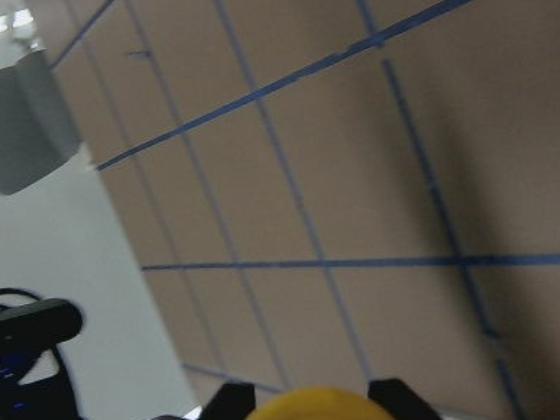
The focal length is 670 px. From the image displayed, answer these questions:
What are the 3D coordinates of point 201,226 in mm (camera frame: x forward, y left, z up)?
(1159, 135, -29)

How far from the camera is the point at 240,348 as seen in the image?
4.060 ft

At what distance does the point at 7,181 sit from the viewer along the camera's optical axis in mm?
2146

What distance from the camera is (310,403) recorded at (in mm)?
135

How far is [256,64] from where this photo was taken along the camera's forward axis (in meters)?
0.830

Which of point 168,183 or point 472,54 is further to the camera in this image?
point 168,183

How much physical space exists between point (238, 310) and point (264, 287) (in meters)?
0.137

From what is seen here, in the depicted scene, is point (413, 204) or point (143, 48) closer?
point (413, 204)

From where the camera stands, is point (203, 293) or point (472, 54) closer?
point (472, 54)

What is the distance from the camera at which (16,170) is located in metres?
2.162

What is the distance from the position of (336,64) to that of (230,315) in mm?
623

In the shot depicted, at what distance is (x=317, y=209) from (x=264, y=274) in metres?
0.227

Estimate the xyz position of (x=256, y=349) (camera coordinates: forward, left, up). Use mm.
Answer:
(1185, 41, -242)

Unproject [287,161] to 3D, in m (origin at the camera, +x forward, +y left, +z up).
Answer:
(0.869, -0.009, 0.063)

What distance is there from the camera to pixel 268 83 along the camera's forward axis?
0.827m

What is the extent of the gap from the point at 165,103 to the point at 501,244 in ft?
2.014

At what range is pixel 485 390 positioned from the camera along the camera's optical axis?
752 millimetres

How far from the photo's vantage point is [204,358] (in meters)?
1.413

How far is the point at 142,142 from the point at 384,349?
592mm

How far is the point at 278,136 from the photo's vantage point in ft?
2.821

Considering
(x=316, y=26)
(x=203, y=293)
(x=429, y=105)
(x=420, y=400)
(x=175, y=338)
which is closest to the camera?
(x=420, y=400)

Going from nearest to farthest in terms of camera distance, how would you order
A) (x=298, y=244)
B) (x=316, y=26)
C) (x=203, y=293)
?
(x=316, y=26)
(x=298, y=244)
(x=203, y=293)

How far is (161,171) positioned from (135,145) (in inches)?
3.61
